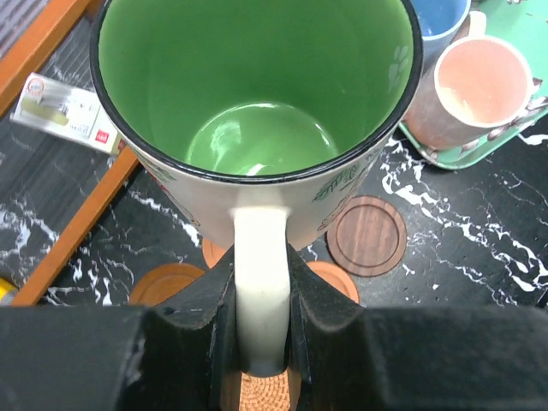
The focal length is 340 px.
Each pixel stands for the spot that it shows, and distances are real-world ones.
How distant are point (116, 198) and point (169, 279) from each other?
0.115 m

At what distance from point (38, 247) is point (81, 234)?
0.222ft

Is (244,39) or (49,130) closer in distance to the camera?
(244,39)

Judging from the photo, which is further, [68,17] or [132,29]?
[68,17]

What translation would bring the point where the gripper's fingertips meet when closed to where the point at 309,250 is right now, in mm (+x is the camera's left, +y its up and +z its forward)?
(-49, -29, 227)

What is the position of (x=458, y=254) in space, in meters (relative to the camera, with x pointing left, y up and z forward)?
(-0.213, -0.053, 0.372)

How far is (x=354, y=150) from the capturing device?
0.298 ft

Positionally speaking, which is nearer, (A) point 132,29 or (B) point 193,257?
(A) point 132,29

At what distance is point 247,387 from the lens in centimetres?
35.2

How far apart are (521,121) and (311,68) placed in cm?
35.1

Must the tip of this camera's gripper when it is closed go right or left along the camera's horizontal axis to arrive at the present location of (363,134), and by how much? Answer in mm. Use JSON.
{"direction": "right", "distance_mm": 43}

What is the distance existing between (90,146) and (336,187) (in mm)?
340

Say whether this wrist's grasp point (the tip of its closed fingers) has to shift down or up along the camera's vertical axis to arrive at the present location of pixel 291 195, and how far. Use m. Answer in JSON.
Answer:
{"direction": "up", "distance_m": 0.022}

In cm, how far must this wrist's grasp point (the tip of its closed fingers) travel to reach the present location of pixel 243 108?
8.4

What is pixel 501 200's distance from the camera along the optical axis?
1.244 ft

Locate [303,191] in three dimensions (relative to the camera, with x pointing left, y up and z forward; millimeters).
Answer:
(-10, 5, 95)

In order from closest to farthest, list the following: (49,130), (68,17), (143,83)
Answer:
(143,83)
(68,17)
(49,130)

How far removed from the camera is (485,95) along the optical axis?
0.342 m

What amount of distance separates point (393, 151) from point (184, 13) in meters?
0.310

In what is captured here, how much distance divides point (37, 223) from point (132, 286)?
5.33 inches

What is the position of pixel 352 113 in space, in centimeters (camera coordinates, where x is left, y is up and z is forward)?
(-3.9, 4.3, 15.3)

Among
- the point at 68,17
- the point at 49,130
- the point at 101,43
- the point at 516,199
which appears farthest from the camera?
the point at 516,199

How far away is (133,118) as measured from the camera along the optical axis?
12.3cm

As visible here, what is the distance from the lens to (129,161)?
0.366 m

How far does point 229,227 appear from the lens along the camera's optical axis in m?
0.124

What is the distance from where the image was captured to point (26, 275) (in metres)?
0.376

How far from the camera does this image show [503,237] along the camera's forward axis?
14.72 inches
